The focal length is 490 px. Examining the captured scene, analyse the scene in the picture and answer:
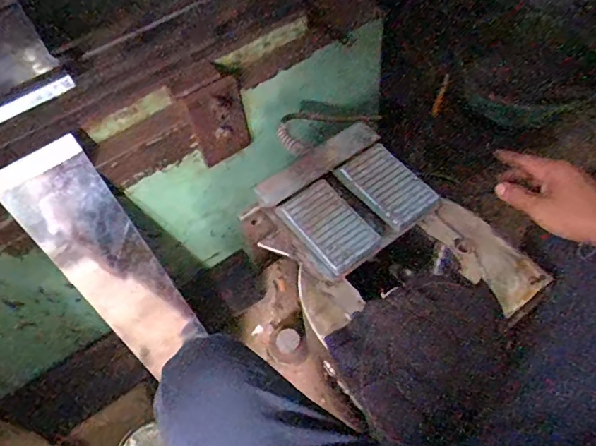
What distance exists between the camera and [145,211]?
0.745m

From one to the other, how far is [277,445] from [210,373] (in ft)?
0.311

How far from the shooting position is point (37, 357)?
29.68 inches

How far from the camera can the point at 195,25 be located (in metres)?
0.628

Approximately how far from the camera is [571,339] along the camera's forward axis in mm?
497

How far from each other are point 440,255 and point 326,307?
14.0cm

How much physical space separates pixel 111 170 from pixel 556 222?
21.97 inches

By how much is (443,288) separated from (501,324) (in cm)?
6.9

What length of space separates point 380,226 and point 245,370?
0.221 meters

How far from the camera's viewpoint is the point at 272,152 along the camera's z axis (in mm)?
839

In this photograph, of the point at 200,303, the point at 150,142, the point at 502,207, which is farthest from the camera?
the point at 200,303

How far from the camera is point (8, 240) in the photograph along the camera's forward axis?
674 mm

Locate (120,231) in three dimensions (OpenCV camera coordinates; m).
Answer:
(-0.245, 0.012, 0.676)

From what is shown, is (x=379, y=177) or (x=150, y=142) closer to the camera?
(x=379, y=177)

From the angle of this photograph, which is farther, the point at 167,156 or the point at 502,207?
the point at 167,156

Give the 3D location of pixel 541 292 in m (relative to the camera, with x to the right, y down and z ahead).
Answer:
(0.259, 0.074, 0.521)

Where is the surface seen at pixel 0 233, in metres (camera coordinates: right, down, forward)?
(-0.404, 0.015, 0.667)

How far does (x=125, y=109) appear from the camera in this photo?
2.161ft

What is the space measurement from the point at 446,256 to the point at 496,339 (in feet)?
0.326

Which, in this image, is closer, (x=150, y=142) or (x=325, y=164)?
(x=325, y=164)

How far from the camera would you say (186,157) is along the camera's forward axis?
0.704 meters

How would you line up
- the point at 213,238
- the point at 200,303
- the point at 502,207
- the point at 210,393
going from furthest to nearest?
1. the point at 200,303
2. the point at 213,238
3. the point at 502,207
4. the point at 210,393

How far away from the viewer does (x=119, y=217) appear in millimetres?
668
